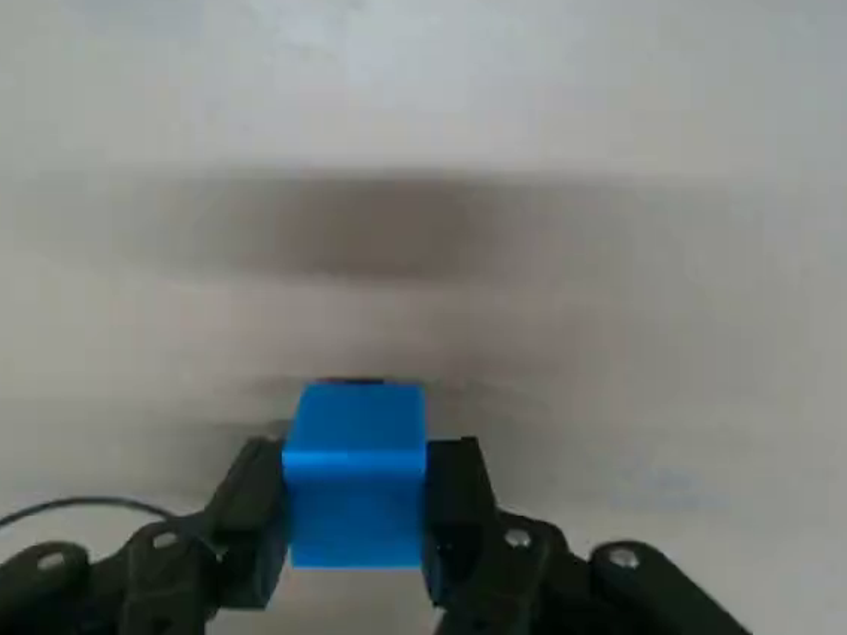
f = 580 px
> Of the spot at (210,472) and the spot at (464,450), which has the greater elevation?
The spot at (464,450).
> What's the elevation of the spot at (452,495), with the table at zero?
6.1 centimeters.
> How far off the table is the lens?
16.2 centimeters.
